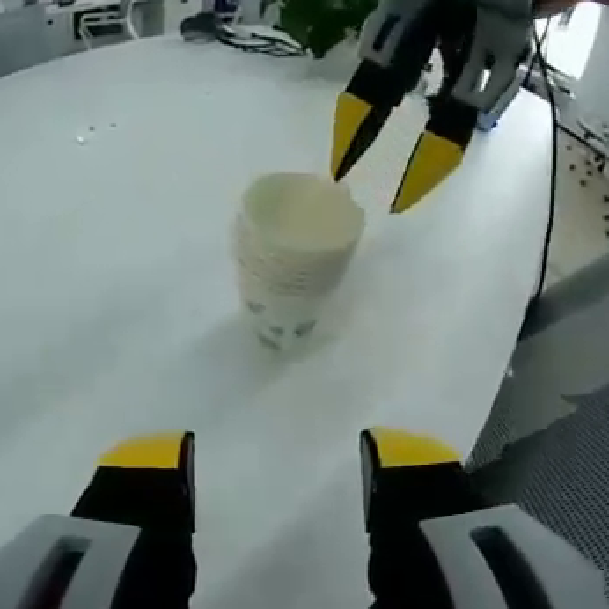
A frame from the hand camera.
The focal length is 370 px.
**If the potted plant were moved to exactly where the cup is, would it look smaller in the photo?**
no

**Relative to the potted plant, does the cup belong to the foreground or the background of the shot?**
the foreground

**If a horizontal line swept up the image from its bottom edge, which would it touch first, the cup or the potted plant?**
the cup

